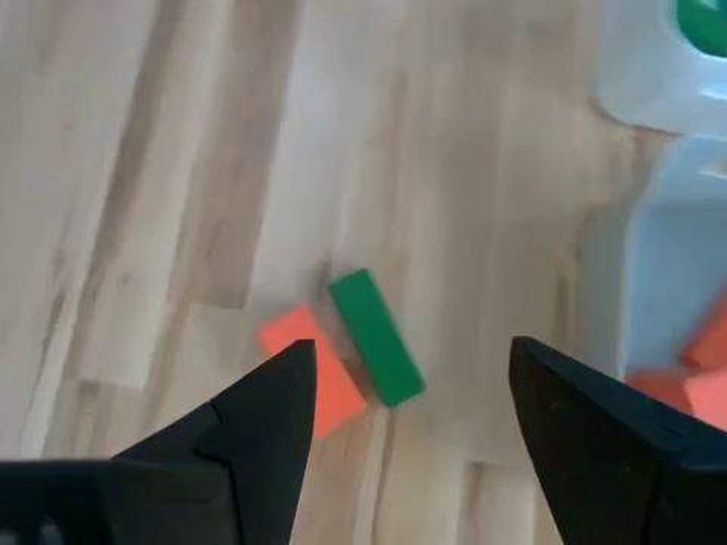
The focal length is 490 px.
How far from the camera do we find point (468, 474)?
273 mm

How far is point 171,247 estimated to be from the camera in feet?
0.91

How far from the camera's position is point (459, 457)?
0.27m

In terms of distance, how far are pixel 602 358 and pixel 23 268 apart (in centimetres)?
31.2

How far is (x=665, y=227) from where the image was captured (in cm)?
30.5

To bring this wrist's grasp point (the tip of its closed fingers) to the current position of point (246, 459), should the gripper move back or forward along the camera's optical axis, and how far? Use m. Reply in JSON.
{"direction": "back", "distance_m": 0.045}

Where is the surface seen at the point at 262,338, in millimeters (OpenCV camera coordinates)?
(-50, 33, 245)

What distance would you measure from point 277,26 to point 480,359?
23.9cm

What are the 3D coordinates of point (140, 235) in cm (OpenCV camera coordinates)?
(-12.6, -2.1, 27.7)

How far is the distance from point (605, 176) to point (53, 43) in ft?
1.14

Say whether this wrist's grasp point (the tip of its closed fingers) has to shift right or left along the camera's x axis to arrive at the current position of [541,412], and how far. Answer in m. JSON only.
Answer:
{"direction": "right", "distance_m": 0.020}

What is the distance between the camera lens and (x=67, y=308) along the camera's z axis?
26.7 cm

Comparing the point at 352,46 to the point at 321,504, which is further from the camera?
the point at 352,46

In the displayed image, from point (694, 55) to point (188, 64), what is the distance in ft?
0.90

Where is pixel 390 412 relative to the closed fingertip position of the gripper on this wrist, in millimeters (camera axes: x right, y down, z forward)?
(3, 60, 166)

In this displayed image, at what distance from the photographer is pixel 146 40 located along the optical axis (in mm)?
296

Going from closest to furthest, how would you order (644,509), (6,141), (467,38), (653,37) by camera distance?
(644,509)
(653,37)
(6,141)
(467,38)

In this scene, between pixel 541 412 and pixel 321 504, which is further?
pixel 321 504

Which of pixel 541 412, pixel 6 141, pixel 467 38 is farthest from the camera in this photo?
pixel 467 38

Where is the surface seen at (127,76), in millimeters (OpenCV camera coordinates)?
(-140, -116, 291)

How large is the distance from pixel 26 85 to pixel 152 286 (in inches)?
5.54

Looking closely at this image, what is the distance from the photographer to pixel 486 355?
285 mm

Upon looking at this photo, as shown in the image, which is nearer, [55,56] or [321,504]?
[321,504]

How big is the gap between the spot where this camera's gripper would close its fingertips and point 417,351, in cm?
17.5

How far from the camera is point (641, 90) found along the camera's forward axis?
278mm

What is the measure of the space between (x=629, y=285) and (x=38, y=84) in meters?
0.34

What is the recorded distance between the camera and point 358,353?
27.8 centimetres
